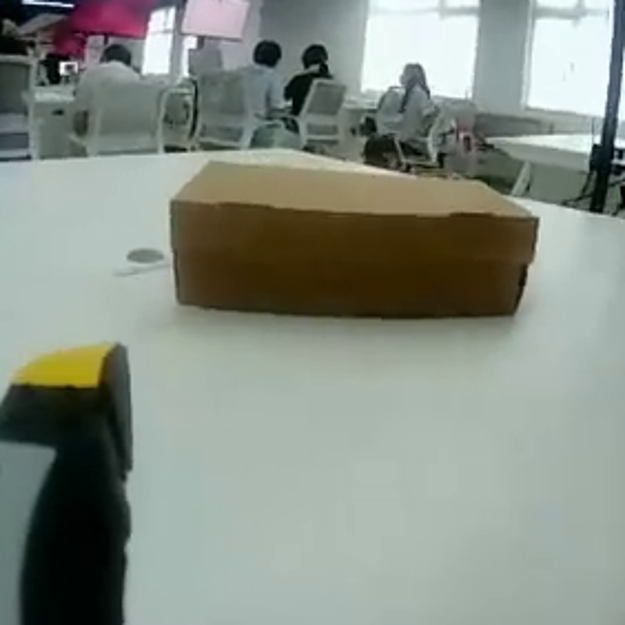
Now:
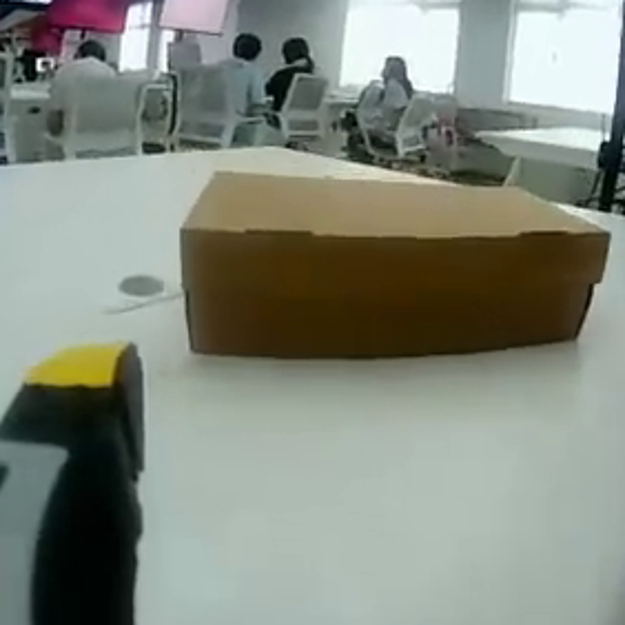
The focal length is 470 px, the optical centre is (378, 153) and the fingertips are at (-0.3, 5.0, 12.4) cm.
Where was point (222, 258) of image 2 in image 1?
[202, 226]
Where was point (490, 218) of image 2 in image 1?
[431, 203]
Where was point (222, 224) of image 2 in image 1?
[200, 198]
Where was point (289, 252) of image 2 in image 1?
[258, 223]
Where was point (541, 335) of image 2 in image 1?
[485, 309]
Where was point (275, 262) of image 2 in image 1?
[247, 231]
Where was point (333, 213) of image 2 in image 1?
[293, 191]
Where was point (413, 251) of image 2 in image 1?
[361, 225]
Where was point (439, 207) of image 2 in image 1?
[388, 190]
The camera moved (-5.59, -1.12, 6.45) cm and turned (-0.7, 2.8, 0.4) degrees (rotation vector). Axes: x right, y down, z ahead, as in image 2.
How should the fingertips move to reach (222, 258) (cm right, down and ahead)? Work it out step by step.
In image 1: (202, 226)
Lens distortion: too large to triangulate
Depth by eye ≈ 26.5 cm
Right of the camera ≈ -9.3 cm
Down from the camera ≈ 6.3 cm
From the fingertips = (right, down, depth) − fingertips = (-9.3, 6.3, 26.5) − (-0.3, 5.0, 12.4) = (-9.0, 1.3, 14.1) cm
Between the fingers? no
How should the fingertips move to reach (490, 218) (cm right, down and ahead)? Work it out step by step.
In image 1: (431, 203)
Lens distortion: small
With the camera's turn undone = (431, 203) rotated by (0.7, -2.8, -0.4) degrees = (408, 197)
Parallax in x = 408 − 490 = -82 px
Pixels from centre = 408 − 378 = 30 px
Depth = (focal length × move right − pixels from centre × move ahead) / parallax = (470 × (-5.59) − 30 × 6.45) / (-82) = (-2627.3 − 193.5) / (-82) = -2820.8 / (-82) = 34.4 cm
Right of the camera ≈ 8.4 cm
Down from the camera ≈ 4.9 cm
From the fingertips = (right, down, depth) − fingertips = (8.4, 4.9, 34.4) − (-0.3, 5.0, 12.4) = (8.7, -0.1, 22.0) cm
Between the fingers? no
